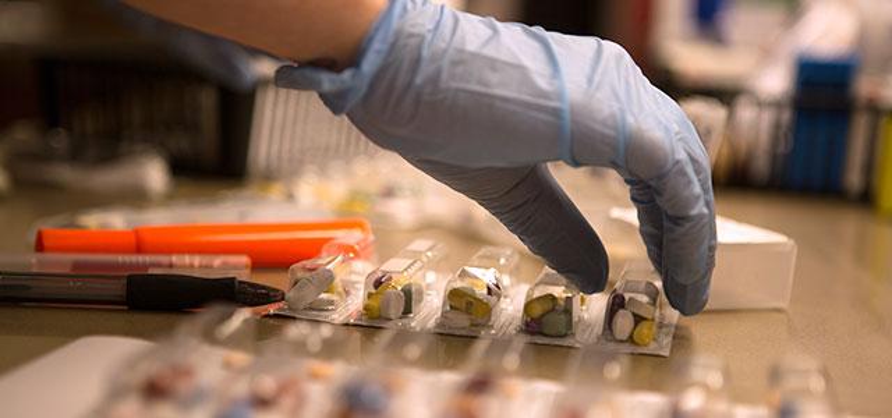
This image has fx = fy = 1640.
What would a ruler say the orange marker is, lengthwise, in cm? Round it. Taking its longest dimension, the orange marker measures about 13 cm.
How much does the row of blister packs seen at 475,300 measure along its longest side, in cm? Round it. Lengthwise, the row of blister packs seen at 475,300 comes in at around 14 cm.
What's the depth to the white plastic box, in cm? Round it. The depth of the white plastic box is 62 cm.
